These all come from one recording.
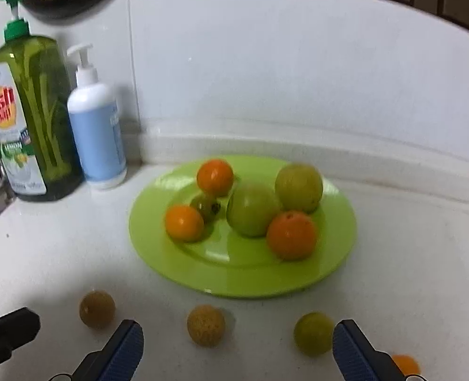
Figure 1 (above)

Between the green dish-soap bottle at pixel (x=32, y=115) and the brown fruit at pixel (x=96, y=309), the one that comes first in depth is the brown fruit.
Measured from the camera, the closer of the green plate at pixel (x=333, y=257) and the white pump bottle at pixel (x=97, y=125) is the green plate.
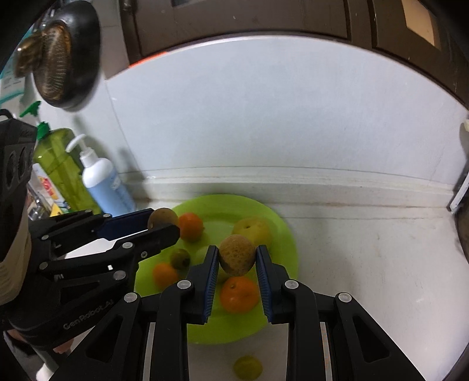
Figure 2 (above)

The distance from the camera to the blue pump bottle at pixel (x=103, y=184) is 221 mm.
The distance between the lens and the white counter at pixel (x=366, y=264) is 194 mm.
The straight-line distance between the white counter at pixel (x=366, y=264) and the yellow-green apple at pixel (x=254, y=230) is 172 mm.
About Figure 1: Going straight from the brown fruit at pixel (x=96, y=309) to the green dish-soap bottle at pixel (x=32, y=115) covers 243 mm.
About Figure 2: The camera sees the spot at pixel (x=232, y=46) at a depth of 148 mm.
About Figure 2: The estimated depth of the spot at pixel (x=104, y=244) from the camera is 268 mm.
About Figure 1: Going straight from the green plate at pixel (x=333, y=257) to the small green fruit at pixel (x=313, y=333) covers 78 mm.
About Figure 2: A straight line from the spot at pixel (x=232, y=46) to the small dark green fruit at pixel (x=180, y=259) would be 262 mm long.
